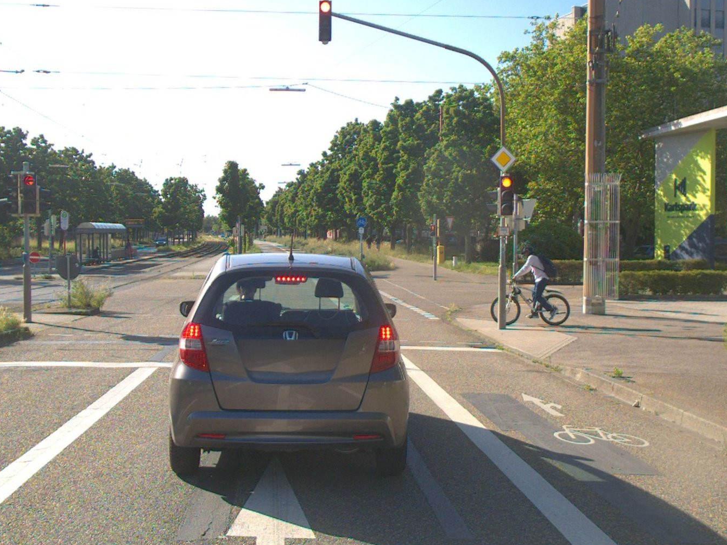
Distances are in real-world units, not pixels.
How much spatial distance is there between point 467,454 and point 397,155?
231 feet

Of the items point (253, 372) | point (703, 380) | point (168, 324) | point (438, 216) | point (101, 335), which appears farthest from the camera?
point (438, 216)

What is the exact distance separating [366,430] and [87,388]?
206 inches

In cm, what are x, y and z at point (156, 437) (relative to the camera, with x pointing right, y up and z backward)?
(-175, -133, -737)

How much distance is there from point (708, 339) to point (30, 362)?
1156 centimetres

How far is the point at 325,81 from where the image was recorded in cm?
2177

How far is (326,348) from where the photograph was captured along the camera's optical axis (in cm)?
573

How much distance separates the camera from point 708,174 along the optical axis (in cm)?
4973

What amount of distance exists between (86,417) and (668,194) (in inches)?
1954

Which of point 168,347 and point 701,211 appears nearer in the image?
point 168,347

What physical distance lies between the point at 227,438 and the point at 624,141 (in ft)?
184

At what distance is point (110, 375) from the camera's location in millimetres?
10904

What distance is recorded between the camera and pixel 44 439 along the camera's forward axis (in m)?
7.14

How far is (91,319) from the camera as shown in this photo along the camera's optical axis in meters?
19.6

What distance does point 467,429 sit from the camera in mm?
8041

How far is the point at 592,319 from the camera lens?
2065 cm

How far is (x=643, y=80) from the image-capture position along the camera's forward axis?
52907 mm

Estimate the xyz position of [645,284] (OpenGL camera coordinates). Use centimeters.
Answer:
(1013, -39, -3223)

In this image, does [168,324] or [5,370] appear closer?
[5,370]

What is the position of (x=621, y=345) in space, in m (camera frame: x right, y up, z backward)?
(4.42, -1.19, -15.34)

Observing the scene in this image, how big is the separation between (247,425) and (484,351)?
961cm

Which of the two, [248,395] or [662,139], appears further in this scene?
[662,139]

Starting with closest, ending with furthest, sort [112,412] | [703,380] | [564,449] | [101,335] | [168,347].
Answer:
1. [564,449]
2. [112,412]
3. [703,380]
4. [168,347]
5. [101,335]
